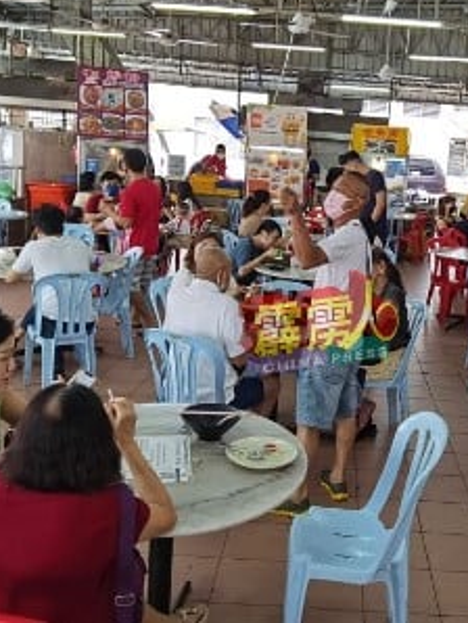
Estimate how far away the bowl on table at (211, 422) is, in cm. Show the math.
Endpoints: (181, 417), (241, 417)
Physical size ≈ 19.4 cm
Apparent size = 241 - 181 = 60 px
Focal length ≈ 750 px
Depth = focal length · physical size / apparent size = 750 · 19.4 / 60 = 242.5 cm
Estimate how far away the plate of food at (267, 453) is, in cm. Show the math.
Endpoints: (224, 453), (300, 453)
Physical size ≈ 23.5 cm
Apparent size = 300 - 224 = 76 px
Depth = focal length · physical size / apparent size = 750 · 23.5 / 76 = 231.9 cm
